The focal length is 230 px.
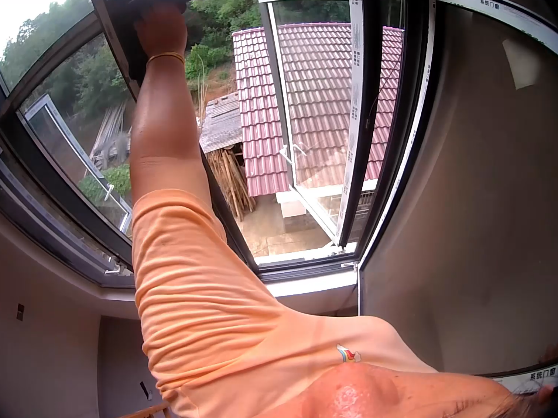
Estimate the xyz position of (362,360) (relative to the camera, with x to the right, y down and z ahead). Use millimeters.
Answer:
(96, 167, 198)

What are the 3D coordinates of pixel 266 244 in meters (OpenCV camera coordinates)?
(-0.414, 1.152, 7.356)

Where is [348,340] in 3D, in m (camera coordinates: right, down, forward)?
(0.079, 0.143, 0.210)

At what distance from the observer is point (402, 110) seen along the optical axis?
1.727ft

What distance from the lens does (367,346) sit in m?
0.215

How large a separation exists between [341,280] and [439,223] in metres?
0.702

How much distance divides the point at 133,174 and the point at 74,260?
130.3 centimetres

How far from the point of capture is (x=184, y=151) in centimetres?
23.2

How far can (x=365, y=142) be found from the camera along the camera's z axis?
27.64 inches

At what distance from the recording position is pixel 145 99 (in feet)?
0.761

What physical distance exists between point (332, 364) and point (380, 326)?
0.123 m

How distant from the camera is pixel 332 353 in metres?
0.186

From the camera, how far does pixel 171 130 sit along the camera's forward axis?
0.222m

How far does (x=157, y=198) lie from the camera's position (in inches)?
7.36

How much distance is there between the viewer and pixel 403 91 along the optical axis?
0.485m
